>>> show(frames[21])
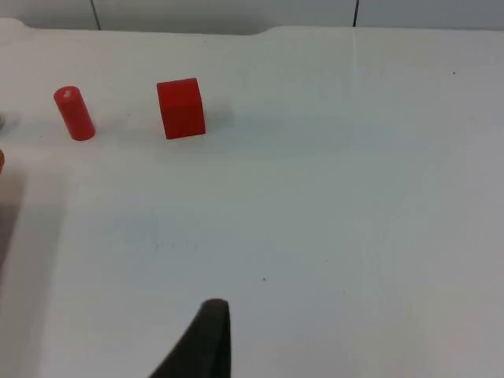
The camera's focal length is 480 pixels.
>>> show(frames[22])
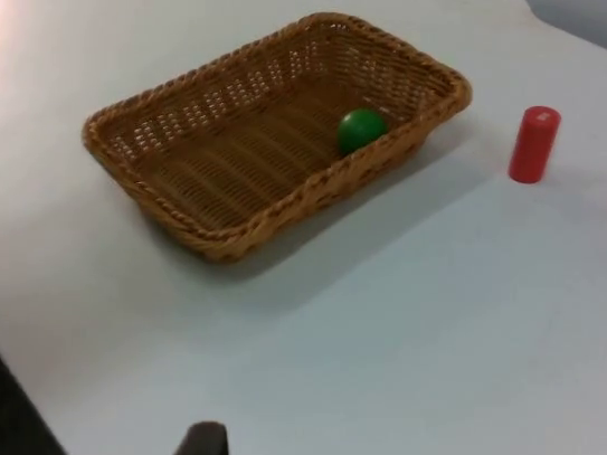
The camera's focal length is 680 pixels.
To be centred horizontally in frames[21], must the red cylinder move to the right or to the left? right
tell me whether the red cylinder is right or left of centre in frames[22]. right
